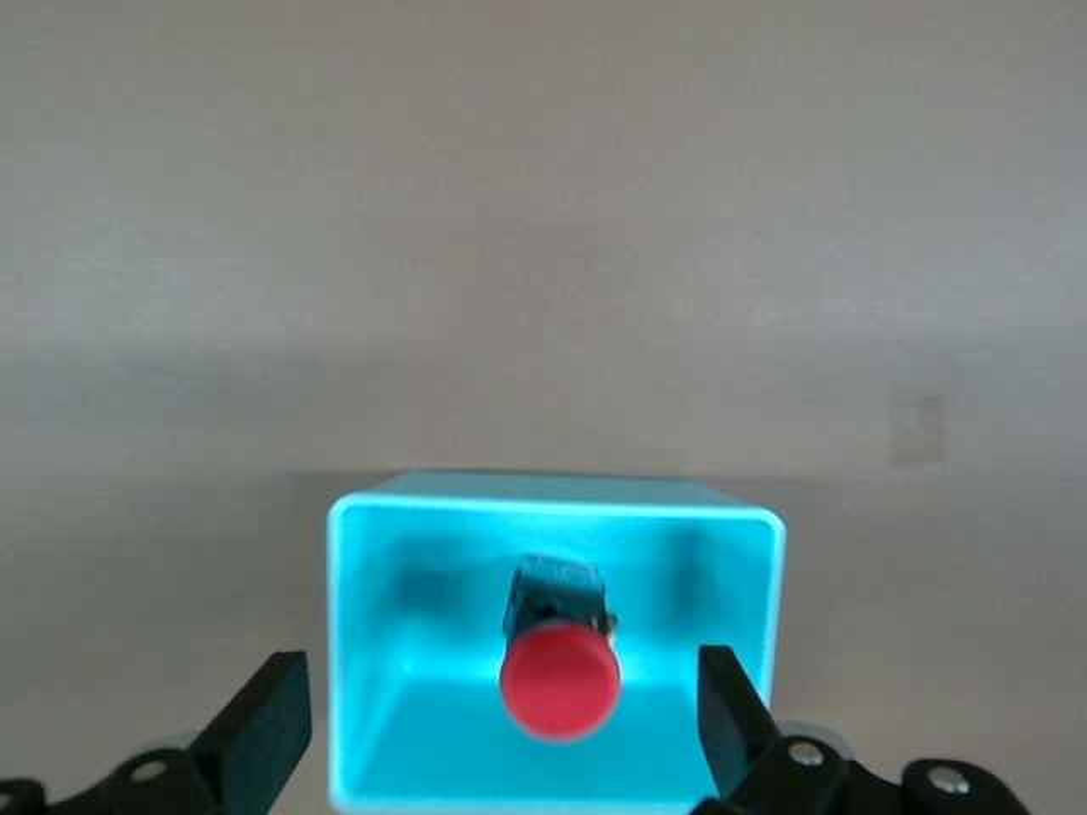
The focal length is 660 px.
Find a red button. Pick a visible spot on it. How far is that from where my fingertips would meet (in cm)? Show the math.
Where the fingertips would meet: at (507, 663), depth ≈ 16.4 cm
Red button: at (561, 680), depth ≈ 20.4 cm
Ahead = object depth - fingertip depth = 20.4 - 16.4 = 4.0 cm
Right of the fingertips ≈ 1.4 cm
Down from the fingertips ≈ 2.0 cm
Distance = √(ahead² + right² + down²) = √(4.0² + 1.4² + 2.0²) = 4.7 cm
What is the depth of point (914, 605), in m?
0.296
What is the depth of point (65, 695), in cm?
28.9
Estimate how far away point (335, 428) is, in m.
0.277
